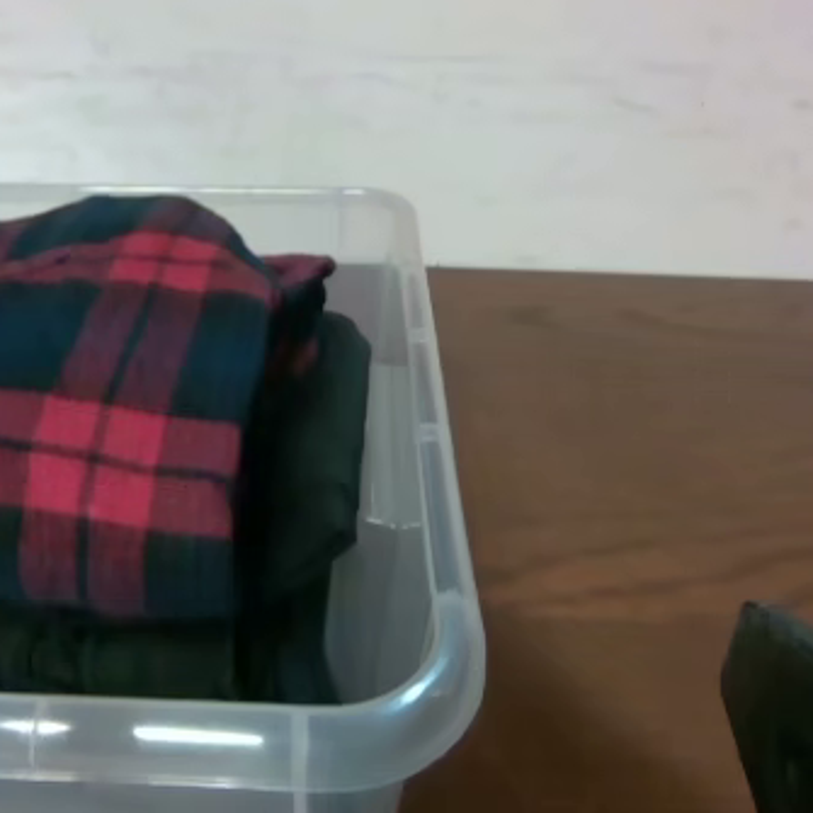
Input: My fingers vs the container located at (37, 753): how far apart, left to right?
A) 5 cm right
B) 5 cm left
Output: B
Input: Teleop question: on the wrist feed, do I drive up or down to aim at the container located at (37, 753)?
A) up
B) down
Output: B
